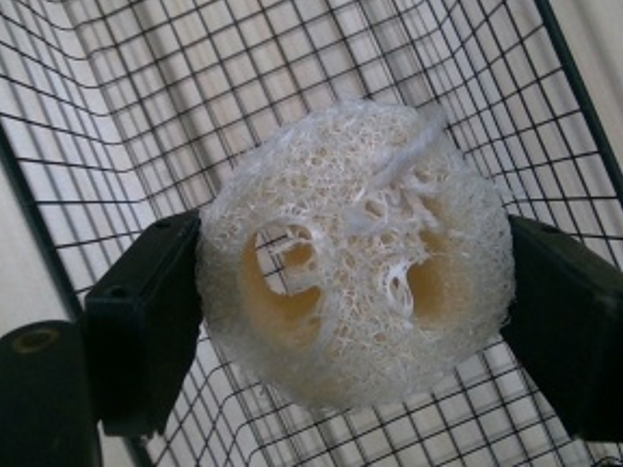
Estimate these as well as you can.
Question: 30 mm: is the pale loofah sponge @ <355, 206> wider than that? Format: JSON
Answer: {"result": true}

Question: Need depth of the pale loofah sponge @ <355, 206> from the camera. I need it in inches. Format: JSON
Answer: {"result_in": 3.2}

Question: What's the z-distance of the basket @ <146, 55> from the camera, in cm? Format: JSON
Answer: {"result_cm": 20.1}

